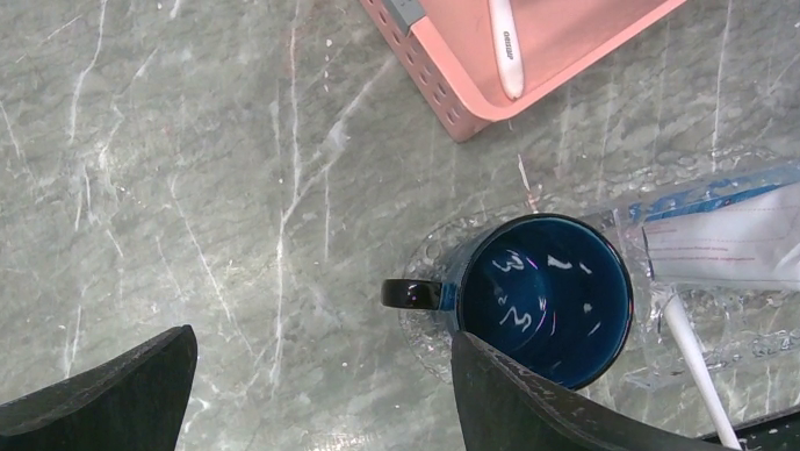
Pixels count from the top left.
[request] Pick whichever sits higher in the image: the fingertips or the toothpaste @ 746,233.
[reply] the toothpaste @ 746,233
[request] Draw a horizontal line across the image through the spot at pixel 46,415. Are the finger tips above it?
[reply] yes
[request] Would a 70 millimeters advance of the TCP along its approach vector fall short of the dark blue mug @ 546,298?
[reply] yes
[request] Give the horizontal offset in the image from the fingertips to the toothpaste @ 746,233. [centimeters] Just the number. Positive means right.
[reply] +16.9
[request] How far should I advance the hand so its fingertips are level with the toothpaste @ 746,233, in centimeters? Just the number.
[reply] 6.3
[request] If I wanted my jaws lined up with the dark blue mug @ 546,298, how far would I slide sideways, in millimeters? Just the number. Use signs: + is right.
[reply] +128
